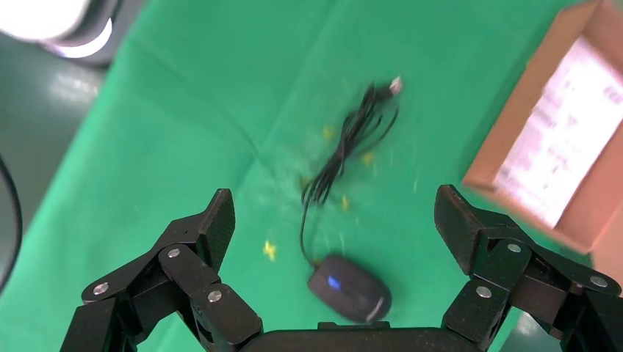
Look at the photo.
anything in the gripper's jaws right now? No, they're empty
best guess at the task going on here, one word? Packing
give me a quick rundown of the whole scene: A dark wired mouse with its cable bundled up lies on a green cloth with a few small yellow marks. An open cardboard box with a pale printed sheet or label inside is at the right. A bright, shiny round object is at the top left, next to a dark grey surface.
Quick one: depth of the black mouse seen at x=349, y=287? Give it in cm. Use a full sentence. From the look of it, the black mouse seen at x=349, y=287 is 35.8 centimeters from the camera.
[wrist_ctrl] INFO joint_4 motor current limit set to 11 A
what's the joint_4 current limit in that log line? 11 A
